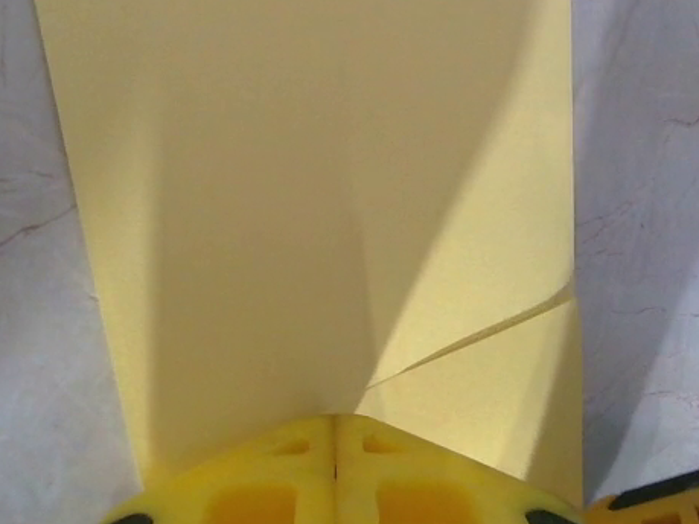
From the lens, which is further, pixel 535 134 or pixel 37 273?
pixel 535 134

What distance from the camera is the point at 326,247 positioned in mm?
92

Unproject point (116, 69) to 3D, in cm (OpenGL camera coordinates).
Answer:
(-2.8, 2.3, -6.9)

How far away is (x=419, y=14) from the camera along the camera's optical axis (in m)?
0.098

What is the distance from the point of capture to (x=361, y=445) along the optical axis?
0.082 m

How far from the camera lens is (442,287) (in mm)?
110

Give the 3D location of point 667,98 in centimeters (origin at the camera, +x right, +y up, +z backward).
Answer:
(8.3, 4.3, -15.6)

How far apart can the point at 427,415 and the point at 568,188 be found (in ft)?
0.195

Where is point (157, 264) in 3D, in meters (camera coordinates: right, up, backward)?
(-0.024, 0.000, -0.075)

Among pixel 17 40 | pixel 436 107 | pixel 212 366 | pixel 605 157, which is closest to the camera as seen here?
pixel 17 40

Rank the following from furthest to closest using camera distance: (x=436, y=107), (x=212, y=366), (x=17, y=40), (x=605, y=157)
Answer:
(x=605, y=157) → (x=436, y=107) → (x=212, y=366) → (x=17, y=40)

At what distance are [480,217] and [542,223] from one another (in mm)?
21

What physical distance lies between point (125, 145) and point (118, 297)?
0.019 m

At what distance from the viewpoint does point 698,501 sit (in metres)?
0.124

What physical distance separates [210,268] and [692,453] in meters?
0.180

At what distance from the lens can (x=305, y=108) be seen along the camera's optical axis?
0.282ft

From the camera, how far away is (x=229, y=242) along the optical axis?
3.20 inches

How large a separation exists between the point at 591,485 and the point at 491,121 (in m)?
0.099

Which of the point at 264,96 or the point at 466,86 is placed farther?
the point at 466,86

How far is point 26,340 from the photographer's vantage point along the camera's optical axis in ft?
0.220

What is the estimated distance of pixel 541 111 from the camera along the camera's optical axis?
0.401ft
